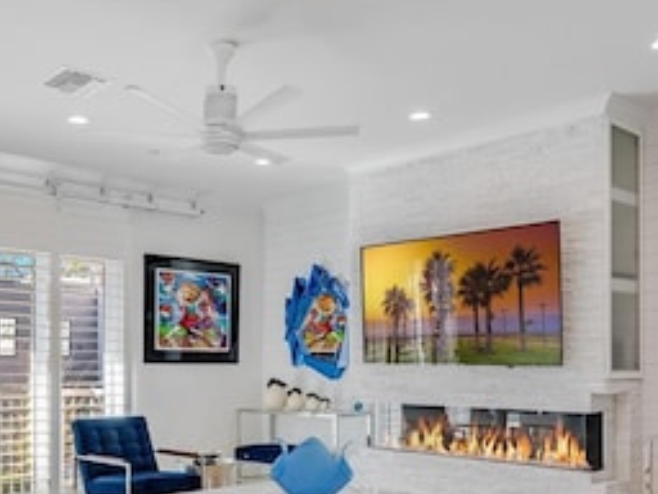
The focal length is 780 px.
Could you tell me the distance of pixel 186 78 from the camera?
4635 mm

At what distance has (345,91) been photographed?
497 centimetres

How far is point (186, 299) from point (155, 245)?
591 millimetres

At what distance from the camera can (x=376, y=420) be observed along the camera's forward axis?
21.3ft

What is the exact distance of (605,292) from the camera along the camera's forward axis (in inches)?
209

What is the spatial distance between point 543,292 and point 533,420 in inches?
36.1

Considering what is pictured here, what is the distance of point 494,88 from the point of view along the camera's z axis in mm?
5091

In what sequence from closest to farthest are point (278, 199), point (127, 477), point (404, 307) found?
point (127, 477) < point (404, 307) < point (278, 199)

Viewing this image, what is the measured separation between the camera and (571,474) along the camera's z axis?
524cm

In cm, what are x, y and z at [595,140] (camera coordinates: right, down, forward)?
(166, -64, 544)

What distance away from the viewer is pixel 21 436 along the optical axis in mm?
5921

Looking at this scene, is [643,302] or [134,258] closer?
[643,302]

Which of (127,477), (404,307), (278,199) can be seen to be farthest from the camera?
(278,199)

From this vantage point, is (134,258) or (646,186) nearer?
(646,186)

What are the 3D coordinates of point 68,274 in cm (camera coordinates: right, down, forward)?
(-225, 23, 650)

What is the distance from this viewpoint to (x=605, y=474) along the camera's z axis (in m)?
5.25

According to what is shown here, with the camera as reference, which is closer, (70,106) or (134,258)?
(70,106)

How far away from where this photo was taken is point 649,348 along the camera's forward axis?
556 cm

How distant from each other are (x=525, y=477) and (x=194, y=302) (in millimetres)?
3456

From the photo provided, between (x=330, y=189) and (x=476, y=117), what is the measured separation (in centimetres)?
216

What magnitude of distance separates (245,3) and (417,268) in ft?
9.82

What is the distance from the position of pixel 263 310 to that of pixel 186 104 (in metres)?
3.35

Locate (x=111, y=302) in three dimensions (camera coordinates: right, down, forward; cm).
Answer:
(-195, 49, 678)
